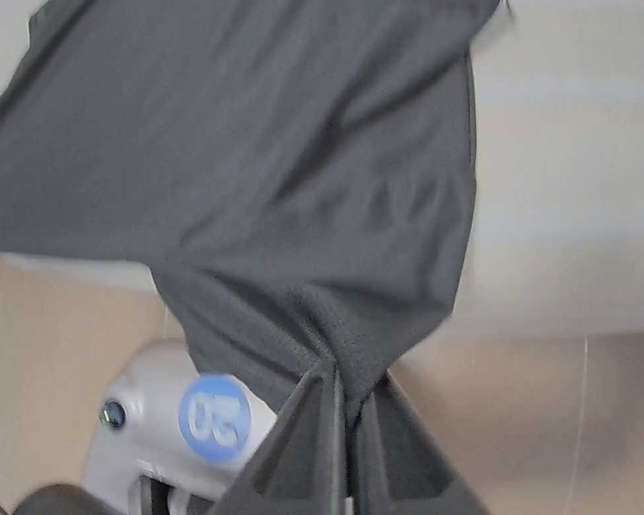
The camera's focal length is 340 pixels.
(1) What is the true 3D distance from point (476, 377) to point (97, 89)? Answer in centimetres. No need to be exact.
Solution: 64 centimeters
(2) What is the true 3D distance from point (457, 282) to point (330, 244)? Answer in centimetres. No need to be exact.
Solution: 6 centimeters
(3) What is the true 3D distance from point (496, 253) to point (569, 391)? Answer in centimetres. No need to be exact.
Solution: 50 centimeters
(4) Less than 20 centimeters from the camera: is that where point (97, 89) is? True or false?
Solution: False
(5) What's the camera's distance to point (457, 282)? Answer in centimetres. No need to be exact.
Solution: 16 centimeters
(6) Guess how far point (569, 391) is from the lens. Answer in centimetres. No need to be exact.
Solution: 49 centimeters
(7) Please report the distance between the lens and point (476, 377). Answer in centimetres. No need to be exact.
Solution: 54 centimeters
